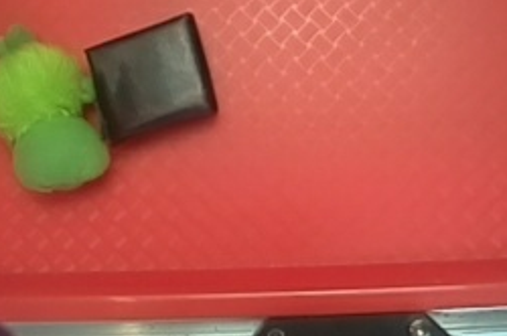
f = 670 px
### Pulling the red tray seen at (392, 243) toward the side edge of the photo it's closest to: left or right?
right

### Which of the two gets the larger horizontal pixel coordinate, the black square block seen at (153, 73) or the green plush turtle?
the black square block

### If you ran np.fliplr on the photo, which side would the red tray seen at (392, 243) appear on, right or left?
left

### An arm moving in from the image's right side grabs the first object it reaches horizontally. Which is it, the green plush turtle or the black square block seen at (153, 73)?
the black square block

